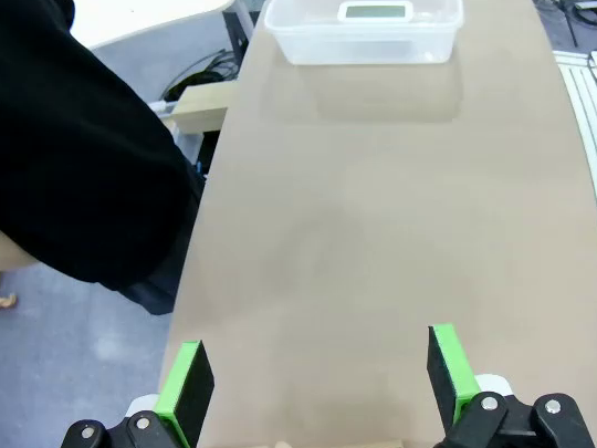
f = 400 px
Work out how far the tub at <301, 42> is from the camera's viewpoint. Answer in cm.
Answer: 63.1 centimetres
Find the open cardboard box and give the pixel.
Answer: open cardboard box not found
